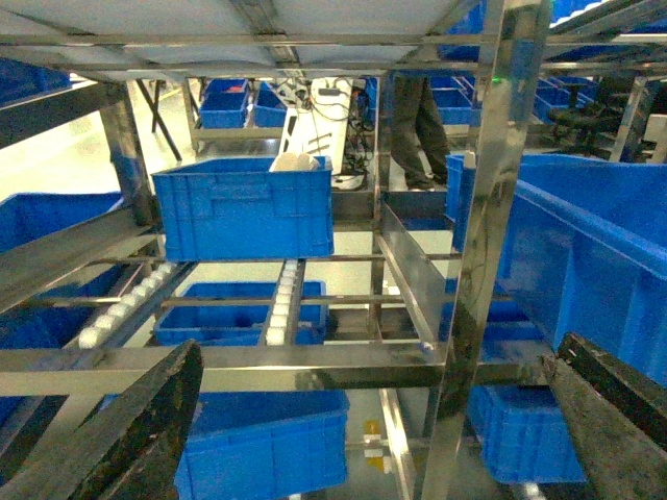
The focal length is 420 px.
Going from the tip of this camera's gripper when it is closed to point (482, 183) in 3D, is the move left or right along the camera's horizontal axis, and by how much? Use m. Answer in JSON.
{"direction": "right", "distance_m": 0.113}

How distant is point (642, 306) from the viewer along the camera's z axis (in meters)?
0.337

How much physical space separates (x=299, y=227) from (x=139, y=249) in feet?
1.960

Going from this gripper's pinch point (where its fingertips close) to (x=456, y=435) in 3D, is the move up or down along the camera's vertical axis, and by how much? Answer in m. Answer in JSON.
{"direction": "down", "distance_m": 0.208}

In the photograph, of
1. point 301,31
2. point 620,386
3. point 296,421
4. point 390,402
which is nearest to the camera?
point 620,386

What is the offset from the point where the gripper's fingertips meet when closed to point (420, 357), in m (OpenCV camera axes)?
(0.080, 0.090, 0.384)

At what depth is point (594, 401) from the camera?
0.087 meters

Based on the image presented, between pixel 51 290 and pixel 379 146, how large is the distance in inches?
31.26

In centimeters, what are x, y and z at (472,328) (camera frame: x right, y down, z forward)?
(13.8, 7.3, 44.8)

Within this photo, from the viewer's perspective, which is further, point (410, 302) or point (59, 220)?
point (59, 220)

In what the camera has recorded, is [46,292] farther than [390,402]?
No

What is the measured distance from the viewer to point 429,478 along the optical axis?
0.551 m

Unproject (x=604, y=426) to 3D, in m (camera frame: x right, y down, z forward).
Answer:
(0.053, 0.033, 0.084)

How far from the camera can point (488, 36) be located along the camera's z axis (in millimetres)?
329

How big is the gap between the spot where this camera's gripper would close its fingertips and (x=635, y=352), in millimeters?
346

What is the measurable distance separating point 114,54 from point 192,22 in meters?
0.273

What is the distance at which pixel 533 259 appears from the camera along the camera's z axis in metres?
0.518

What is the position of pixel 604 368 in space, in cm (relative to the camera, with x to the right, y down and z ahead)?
(5.2, 2.2, 8.4)

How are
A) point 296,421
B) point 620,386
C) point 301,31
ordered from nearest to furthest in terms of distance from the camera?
1. point 620,386
2. point 301,31
3. point 296,421

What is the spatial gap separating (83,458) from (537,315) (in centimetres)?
52.7

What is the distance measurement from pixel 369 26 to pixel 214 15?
0.179 m

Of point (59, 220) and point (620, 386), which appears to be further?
point (59, 220)

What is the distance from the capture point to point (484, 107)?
13.41 inches

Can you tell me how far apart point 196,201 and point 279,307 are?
270 millimetres

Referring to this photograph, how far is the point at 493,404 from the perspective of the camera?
0.749 meters

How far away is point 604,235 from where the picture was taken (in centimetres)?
36.8

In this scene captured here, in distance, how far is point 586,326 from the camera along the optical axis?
41.4 cm
